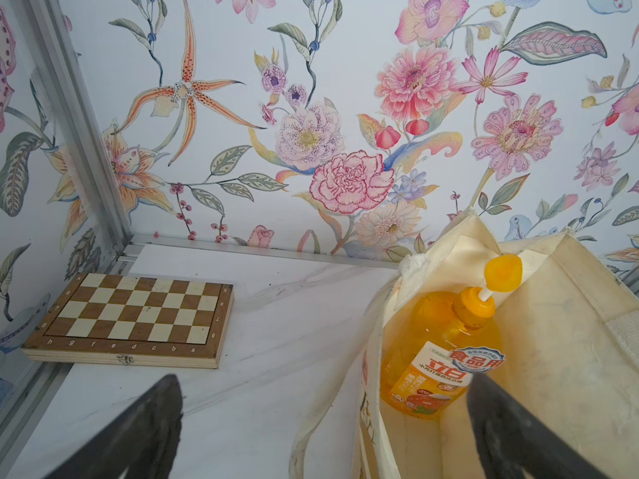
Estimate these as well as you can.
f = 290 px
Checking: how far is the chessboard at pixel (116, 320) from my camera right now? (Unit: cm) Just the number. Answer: 41.1
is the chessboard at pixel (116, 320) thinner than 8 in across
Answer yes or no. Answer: yes
